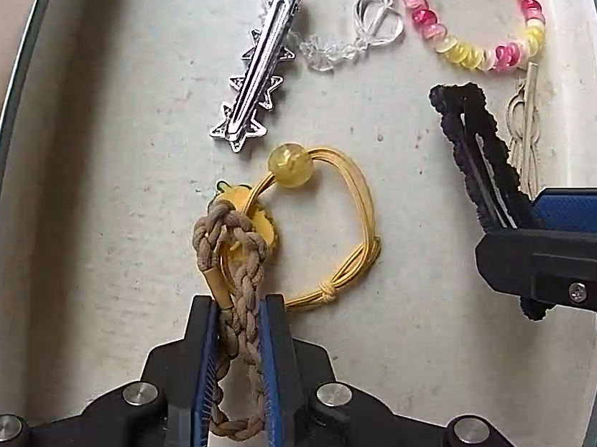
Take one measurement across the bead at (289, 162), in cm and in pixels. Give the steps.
Physical span ≈ 1.4 cm
Edge pixels: (278, 145), (303, 184)
Apparent span = √((303 - 278)² + (184 - 145)²) = 46 px
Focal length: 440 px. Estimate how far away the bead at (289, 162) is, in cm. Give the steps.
Distance from the camera = focal length × physical span / apparent span = 440 × 1.4 / 46 = 13.4 cm
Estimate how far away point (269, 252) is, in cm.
13.2
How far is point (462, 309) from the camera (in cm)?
14.0
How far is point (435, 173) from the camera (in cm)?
14.5
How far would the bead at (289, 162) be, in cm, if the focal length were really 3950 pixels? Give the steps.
Distance from the camera = focal length × physical span / apparent span = 3950 × 1.4 / 46 = 120.2 cm
